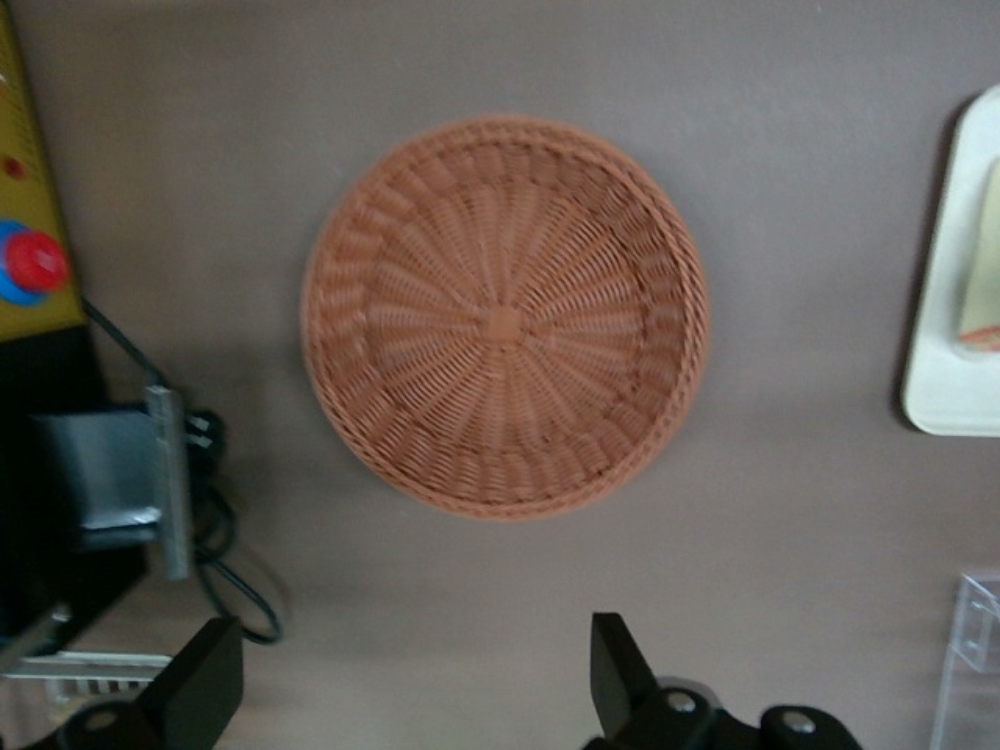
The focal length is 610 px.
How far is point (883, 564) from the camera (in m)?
0.538
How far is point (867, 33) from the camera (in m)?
0.435
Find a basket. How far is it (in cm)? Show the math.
Location: (505, 303)
Edges: (364, 177), (649, 462)
Size in pixels = √((649 − 364)² + (462 − 177)²) = 403 px
Physical size ≈ 29.1 cm
Depth = focal length × physical size / size in pixels = 610 × 29.1 / 403 = 44.0 cm
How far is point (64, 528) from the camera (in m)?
0.461
